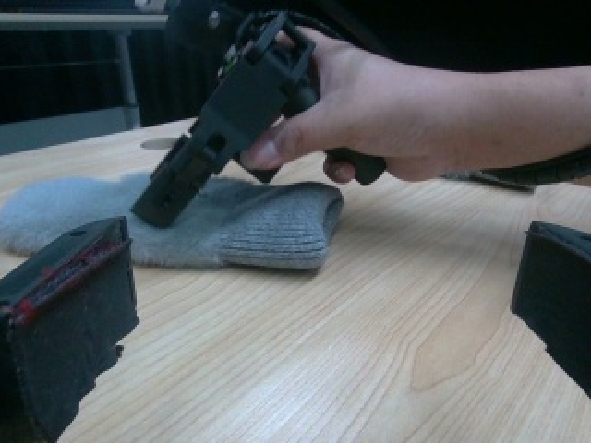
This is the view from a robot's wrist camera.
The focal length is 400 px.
Query: closer one? the spot at (274, 163) / the spot at (540, 395)
Result: The spot at (540, 395).
Query: closer one? the spot at (316, 405) / the spot at (573, 329)
Result: The spot at (573, 329).
Query: closer one? the spot at (316, 423) / the spot at (0, 218)
Result: The spot at (316, 423).
Query: How far into the scene is the spot at (501, 159), counting from the camera?
Result: 8.5 inches.
